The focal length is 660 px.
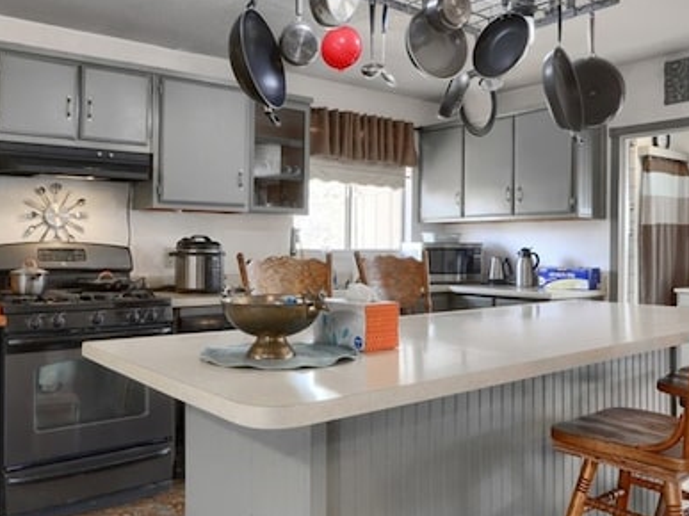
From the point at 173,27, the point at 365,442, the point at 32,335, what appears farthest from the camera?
the point at 173,27

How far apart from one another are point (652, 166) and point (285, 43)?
3.51m

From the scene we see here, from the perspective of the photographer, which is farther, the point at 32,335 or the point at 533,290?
the point at 533,290

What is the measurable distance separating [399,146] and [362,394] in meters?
4.00

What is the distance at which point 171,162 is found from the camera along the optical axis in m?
3.62

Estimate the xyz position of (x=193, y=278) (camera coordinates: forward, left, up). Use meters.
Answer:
(3.68, 0.85, -0.11)

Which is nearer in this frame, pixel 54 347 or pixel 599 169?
pixel 54 347

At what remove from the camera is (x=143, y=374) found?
1.38 meters

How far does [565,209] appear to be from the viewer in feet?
14.2

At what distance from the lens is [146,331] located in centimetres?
322

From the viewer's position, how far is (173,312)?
3374 millimetres

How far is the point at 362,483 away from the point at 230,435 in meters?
0.43

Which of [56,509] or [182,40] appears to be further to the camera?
[182,40]

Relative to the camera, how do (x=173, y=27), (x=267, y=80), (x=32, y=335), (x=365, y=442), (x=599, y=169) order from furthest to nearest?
(x=599, y=169) > (x=173, y=27) > (x=32, y=335) > (x=267, y=80) > (x=365, y=442)

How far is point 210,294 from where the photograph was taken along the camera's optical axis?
12.1ft

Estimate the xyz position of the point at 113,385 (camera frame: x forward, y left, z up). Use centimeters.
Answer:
(312, 111, -61)

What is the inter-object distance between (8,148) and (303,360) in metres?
2.36

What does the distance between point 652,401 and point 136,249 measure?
2.79 m

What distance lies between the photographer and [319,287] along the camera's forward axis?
98.7 inches

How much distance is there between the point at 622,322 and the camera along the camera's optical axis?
2241 mm

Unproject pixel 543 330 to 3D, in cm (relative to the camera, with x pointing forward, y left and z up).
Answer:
(208, -63, -23)

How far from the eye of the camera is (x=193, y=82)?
12.1 ft

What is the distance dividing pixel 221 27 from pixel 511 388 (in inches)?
102
